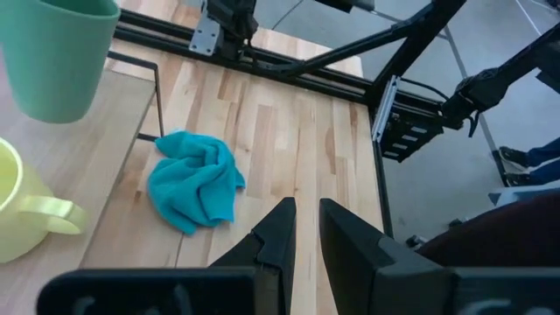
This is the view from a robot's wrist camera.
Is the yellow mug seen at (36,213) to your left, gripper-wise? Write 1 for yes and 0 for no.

1

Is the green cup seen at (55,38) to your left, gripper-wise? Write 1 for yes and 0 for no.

1

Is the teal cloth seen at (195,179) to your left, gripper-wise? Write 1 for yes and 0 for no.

1

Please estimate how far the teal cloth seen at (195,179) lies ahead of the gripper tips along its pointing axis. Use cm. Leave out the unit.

29.1

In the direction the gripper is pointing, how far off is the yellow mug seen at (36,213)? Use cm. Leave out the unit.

8.3

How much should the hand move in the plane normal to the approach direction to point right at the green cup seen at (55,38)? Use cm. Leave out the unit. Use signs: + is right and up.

(-19.0, 7.0)

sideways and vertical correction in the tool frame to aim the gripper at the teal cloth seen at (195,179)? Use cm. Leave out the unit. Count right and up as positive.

(-14.1, -11.7)

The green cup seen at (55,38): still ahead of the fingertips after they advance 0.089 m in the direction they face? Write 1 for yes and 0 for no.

1

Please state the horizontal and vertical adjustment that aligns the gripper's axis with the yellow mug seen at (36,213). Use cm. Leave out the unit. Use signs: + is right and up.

(-19.2, -5.2)

